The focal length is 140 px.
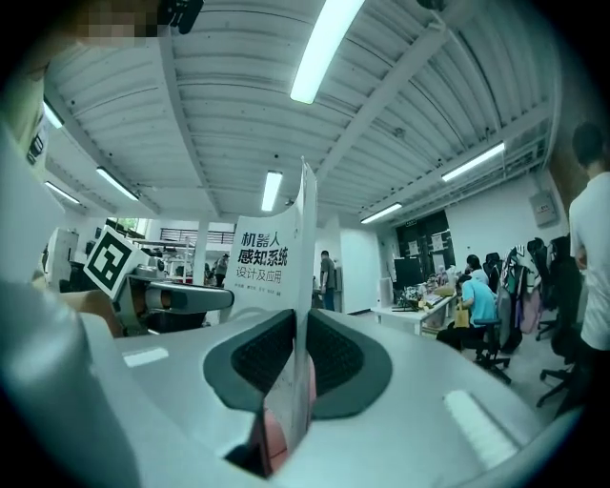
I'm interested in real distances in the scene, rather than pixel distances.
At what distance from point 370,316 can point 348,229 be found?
2248mm

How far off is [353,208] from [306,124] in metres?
2.491

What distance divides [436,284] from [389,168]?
196.1 cm

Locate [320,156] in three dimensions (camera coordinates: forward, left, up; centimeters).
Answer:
(195.7, -25.2, 123.4)

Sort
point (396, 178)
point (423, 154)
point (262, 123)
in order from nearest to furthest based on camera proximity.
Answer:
point (262, 123)
point (423, 154)
point (396, 178)

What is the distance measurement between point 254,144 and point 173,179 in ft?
5.882

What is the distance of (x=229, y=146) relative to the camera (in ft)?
5.358

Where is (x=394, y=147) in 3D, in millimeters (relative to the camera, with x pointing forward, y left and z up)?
(1670, -1299, 1338)

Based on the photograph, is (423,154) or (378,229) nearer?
(423,154)

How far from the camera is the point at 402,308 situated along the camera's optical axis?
1199 millimetres

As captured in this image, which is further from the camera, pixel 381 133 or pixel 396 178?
pixel 396 178

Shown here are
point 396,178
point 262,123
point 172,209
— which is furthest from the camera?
point 172,209

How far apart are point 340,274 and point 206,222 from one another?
382.2 cm

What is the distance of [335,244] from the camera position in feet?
12.290

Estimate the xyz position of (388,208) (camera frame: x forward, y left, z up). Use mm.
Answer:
(2707, -1749, 663)

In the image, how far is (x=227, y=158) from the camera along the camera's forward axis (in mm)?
1850

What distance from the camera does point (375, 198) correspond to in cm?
312.0

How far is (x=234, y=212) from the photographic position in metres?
3.682

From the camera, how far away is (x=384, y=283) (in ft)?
4.714

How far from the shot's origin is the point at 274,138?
161.4 cm

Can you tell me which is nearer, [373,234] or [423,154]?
[423,154]

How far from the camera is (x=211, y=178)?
2.227 meters

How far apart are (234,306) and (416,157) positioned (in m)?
2.854
